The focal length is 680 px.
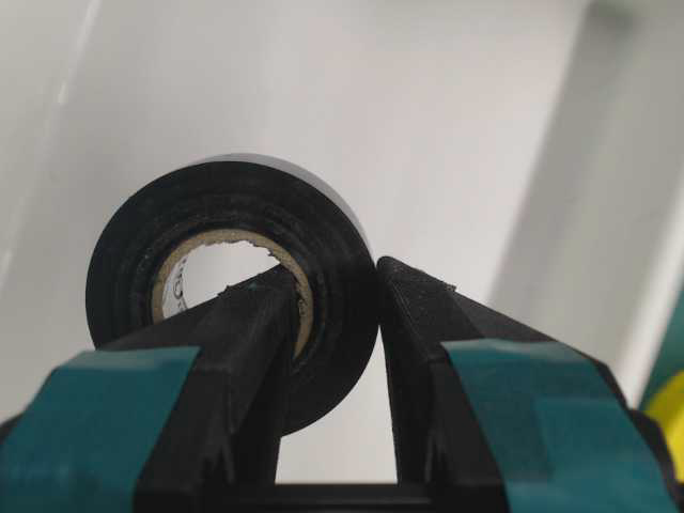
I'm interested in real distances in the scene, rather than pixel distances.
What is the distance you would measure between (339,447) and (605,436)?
17.0 cm

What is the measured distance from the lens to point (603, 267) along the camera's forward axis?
8.57 inches

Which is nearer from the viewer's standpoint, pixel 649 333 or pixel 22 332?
pixel 649 333

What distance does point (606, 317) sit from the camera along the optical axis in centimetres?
20.9

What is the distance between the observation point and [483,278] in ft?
0.79

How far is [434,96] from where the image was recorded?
24.1 cm

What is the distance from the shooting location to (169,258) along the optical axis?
0.14m

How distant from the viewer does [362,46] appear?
0.24 meters

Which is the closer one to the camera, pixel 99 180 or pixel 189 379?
pixel 189 379

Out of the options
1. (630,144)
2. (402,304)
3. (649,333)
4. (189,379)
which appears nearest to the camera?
(189,379)

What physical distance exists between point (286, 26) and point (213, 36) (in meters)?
0.03

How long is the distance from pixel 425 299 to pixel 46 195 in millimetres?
166

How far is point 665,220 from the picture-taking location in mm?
201

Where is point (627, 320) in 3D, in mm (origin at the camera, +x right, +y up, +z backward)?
(88, -21, -201)

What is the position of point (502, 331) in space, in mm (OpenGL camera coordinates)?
(28, -13, -111)

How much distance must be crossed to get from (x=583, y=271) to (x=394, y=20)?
10.9 cm

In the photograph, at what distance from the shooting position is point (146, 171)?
24.1 centimetres

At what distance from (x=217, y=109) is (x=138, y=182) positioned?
0.125 feet

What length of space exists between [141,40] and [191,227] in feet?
0.42

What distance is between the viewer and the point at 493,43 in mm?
240

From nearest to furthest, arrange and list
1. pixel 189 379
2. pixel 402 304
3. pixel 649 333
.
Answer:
pixel 189 379 → pixel 402 304 → pixel 649 333

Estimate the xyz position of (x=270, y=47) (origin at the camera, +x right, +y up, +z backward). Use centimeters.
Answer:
(-2.1, 7.2, -24.1)
